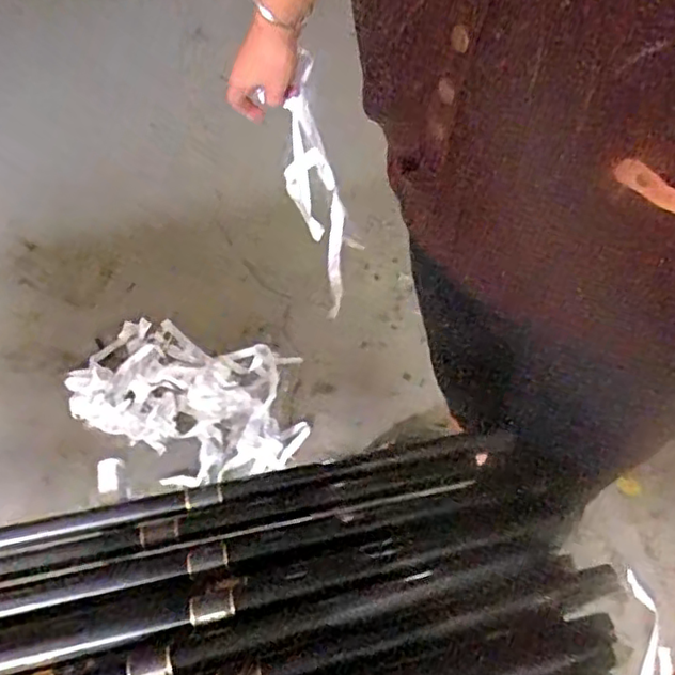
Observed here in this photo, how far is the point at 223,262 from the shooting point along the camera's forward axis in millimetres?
1565

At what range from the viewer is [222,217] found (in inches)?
65.23

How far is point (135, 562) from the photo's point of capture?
0.587 m

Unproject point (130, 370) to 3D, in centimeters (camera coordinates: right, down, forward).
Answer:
(-41.6, 6.6, 138.2)

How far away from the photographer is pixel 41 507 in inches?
47.62

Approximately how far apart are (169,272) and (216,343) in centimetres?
24.1

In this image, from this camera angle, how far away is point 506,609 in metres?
0.521

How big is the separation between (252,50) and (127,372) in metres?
0.854

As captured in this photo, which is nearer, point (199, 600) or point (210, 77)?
point (199, 600)

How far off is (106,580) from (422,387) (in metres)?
0.865

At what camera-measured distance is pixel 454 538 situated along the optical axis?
56.9cm

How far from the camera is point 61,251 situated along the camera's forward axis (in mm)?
1591

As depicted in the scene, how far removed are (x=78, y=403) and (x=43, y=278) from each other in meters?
0.364

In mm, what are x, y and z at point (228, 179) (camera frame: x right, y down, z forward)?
(-276, -398, 1734)

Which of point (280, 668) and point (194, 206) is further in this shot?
point (194, 206)

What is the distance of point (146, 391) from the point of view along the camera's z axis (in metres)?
1.347

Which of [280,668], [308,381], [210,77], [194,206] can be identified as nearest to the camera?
[280,668]

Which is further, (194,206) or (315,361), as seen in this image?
(194,206)

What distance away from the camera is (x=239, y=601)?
0.542 m

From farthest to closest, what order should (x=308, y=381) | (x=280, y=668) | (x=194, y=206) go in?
(x=194, y=206) > (x=308, y=381) > (x=280, y=668)

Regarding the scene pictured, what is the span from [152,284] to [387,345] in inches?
21.97

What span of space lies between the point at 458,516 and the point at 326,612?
0.136 metres

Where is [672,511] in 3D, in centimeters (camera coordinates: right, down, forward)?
(60.7, 31.5, 124.5)
